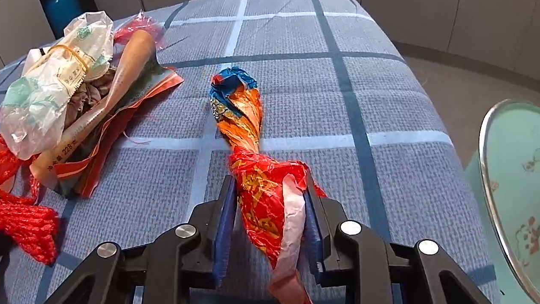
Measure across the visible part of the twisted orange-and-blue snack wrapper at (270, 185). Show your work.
Physical size ≈ 3.0 cm
Endpoints: (237, 195), (306, 176)
Size in pixels = √((306 − 237)² + (195 − 176)²) = 72 px
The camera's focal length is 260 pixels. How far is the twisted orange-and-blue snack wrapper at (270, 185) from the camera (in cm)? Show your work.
Distance from the camera = focal length × physical size / size in pixels = 260 × 3.0 / 72 = 10.8 cm
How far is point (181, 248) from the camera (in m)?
0.068
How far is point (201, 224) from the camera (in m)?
0.082
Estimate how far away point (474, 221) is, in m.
0.110
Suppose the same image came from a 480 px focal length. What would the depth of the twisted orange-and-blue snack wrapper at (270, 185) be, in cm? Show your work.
Distance from the camera = focal length × physical size / size in pixels = 480 × 3.0 / 72 = 20.0 cm
